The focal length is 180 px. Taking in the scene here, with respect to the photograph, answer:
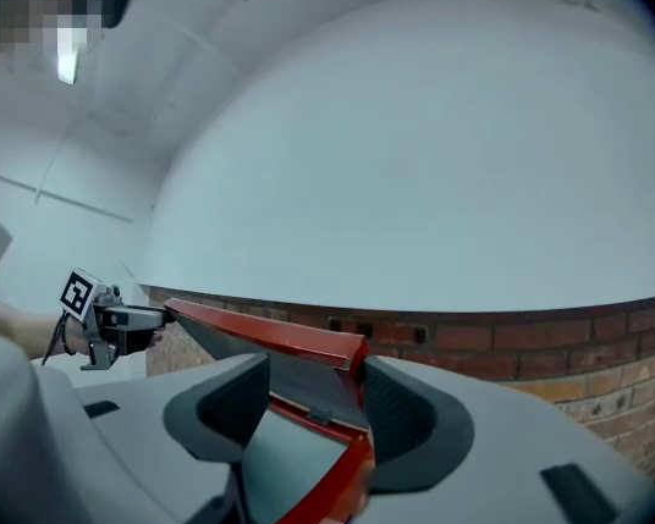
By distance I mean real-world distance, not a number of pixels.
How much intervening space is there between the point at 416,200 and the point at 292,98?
0.660 metres

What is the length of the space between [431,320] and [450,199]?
0.233m

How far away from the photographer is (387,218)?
0.292m

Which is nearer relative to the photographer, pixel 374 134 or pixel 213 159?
pixel 374 134

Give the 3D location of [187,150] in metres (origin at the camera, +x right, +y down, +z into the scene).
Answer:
(-1.360, -1.090, 1.367)

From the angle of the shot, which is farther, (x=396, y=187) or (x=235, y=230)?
(x=235, y=230)

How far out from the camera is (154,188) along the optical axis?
5.687ft

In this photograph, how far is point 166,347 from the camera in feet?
3.468

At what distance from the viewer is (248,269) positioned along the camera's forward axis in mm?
443

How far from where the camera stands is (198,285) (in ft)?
1.909

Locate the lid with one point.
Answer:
[259,330]

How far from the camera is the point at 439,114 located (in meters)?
0.274

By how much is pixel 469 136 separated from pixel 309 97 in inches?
20.94

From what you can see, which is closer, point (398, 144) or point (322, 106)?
point (398, 144)

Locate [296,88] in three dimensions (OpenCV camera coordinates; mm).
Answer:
(-119, -701, 574)

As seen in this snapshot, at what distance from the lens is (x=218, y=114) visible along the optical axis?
114.2 centimetres

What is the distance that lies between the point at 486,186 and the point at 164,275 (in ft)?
4.547

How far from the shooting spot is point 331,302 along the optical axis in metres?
0.308
